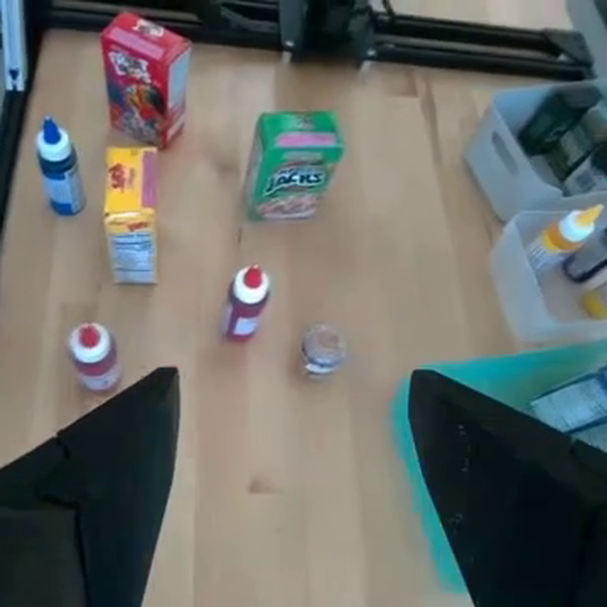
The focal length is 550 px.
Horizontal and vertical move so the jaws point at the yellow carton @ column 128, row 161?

It needs 10.8 cm left and 0.5 cm up.

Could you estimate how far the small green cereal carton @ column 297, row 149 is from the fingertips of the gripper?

roughly 40.8 cm

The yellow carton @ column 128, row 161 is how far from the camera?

Roughly 44.3 cm.

